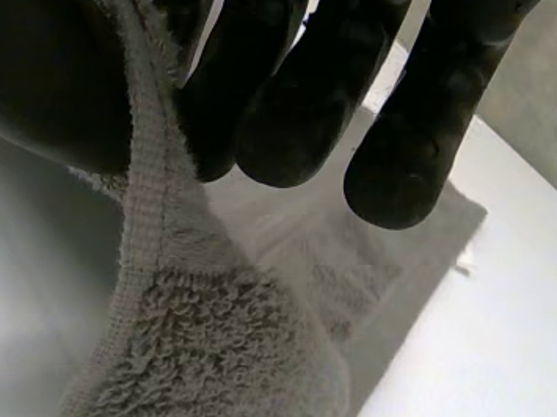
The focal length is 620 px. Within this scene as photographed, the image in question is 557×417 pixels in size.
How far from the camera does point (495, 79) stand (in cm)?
65.4

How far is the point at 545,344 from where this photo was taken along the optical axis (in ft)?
1.255

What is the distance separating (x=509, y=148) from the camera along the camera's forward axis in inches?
25.09

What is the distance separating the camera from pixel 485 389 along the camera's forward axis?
1.028 feet

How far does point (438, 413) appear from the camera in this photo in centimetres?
28.1
